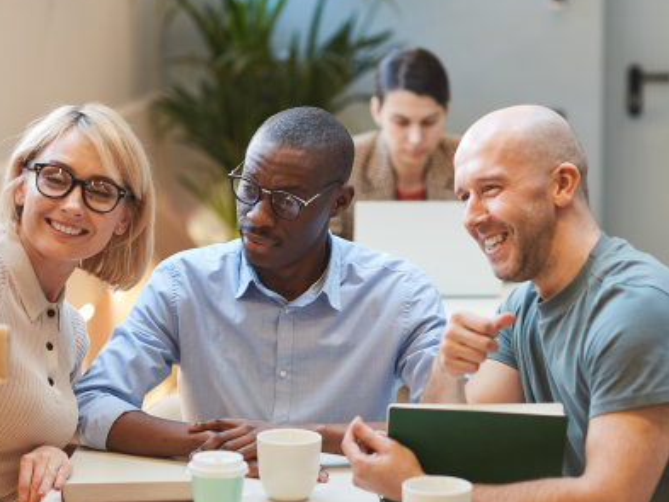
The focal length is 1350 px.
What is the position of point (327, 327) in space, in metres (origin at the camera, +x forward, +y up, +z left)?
(2.55, -0.14, 0.01)

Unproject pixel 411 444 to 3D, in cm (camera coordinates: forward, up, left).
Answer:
(192, -27, -11)

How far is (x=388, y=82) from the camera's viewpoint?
407 cm

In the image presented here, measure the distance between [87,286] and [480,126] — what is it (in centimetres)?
269

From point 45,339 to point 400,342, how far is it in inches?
26.3

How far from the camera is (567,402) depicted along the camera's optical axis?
2127mm

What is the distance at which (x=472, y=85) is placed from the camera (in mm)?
5801

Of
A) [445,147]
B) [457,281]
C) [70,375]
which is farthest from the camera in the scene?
[445,147]

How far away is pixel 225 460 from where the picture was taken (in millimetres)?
1900

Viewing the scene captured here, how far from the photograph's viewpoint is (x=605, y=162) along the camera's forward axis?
5.82 metres

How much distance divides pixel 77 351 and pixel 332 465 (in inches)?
22.5

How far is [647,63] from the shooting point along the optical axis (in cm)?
578

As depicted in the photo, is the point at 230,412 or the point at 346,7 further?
the point at 346,7

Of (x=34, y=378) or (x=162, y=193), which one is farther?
(x=162, y=193)

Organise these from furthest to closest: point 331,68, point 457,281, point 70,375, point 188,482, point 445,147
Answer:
point 331,68 > point 445,147 > point 457,281 > point 70,375 > point 188,482

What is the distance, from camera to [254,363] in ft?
8.41

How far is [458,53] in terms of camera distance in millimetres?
5780

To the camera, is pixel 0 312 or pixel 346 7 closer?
pixel 0 312

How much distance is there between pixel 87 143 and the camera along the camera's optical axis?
2314 mm

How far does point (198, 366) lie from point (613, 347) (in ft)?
3.04

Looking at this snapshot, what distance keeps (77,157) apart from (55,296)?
0.84ft

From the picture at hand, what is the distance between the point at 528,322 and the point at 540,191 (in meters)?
0.25

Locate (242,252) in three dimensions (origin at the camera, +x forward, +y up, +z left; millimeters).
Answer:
(2581, -3, 176)
